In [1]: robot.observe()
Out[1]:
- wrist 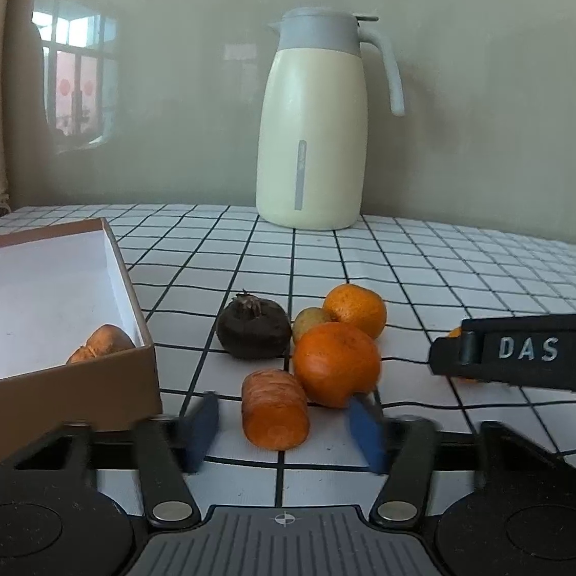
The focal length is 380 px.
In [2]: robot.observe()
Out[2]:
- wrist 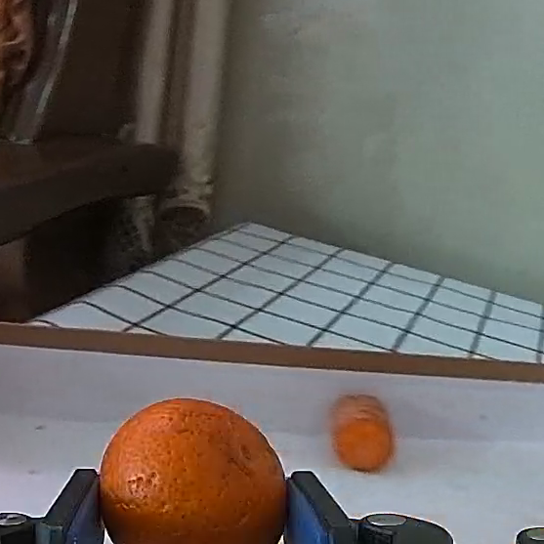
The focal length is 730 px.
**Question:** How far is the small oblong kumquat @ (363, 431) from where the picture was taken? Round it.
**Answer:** ~12 inches

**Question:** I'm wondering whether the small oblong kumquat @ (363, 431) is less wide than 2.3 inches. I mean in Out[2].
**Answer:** yes

